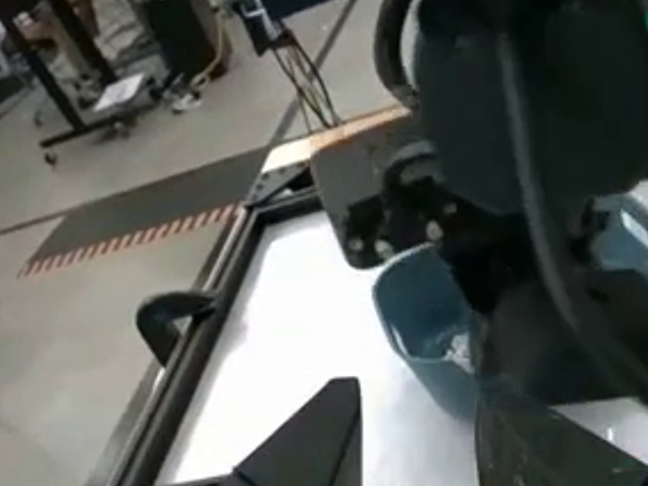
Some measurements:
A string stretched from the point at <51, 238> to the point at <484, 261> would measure 344.9 cm.
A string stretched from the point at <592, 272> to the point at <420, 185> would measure 6.6 cm.
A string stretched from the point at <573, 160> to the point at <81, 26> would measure 465.5 cm.
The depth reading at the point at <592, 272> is 25.2 cm.
